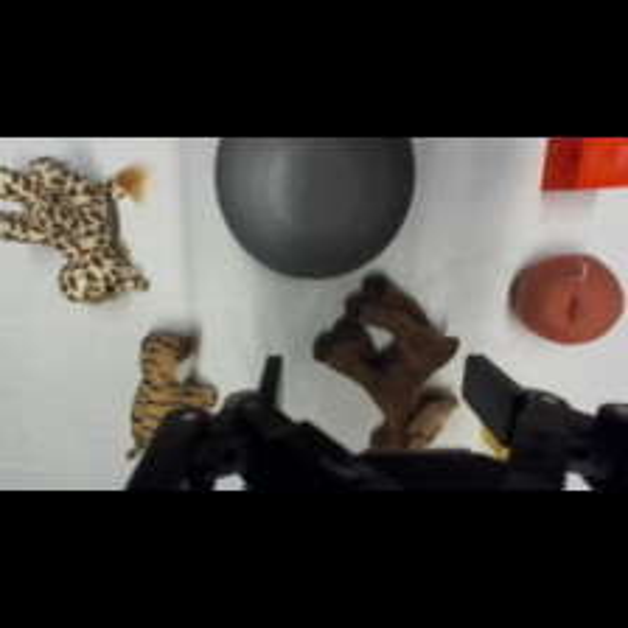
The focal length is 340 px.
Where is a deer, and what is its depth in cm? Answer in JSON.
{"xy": [388, 357], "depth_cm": 39.8}
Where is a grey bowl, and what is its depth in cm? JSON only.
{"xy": [315, 203], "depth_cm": 35.8}
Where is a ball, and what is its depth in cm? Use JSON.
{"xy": [567, 298], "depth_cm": 33.0}
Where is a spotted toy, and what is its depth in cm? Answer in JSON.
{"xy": [68, 222], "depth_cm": 29.9}
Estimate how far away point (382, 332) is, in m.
0.405
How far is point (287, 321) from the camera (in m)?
0.401
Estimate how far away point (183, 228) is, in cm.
36.9
